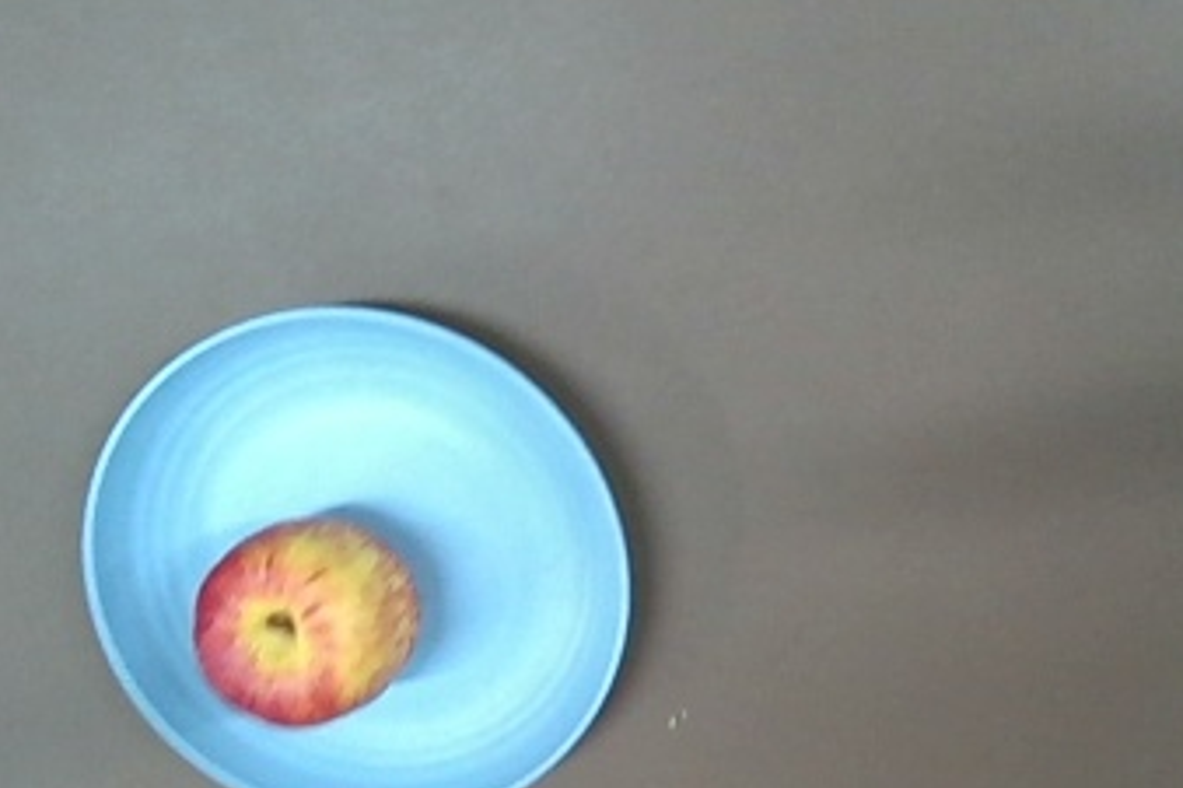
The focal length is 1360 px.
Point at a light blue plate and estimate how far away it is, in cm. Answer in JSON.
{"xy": [379, 418], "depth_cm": 49.6}
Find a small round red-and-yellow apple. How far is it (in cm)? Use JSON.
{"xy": [309, 611], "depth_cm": 45.6}
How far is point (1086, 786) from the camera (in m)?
0.542
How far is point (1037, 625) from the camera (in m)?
0.523
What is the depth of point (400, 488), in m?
0.505
